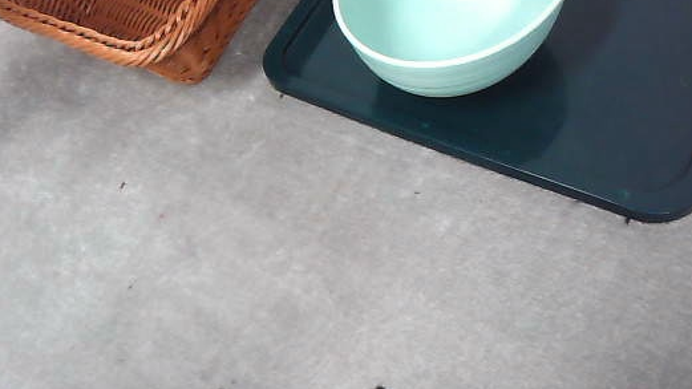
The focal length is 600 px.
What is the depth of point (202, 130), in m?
0.399
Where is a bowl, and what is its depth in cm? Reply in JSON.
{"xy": [441, 20], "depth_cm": 36.3}
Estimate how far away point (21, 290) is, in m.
0.396
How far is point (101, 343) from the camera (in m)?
0.359
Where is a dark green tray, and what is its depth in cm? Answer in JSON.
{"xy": [601, 121], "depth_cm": 30.8}
